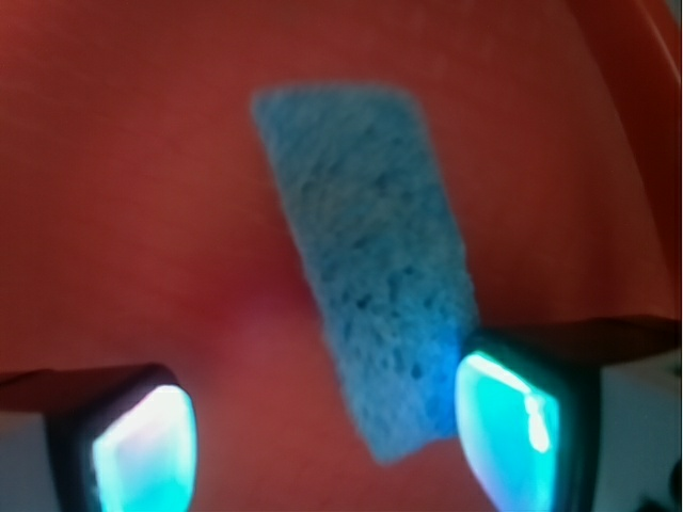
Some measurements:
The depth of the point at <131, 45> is 82 mm.
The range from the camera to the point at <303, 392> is 85 mm.
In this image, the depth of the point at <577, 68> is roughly 78 mm.
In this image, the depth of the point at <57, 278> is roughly 86 mm.
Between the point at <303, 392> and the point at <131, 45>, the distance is 95 mm.
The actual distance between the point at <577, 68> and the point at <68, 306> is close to 139 mm.
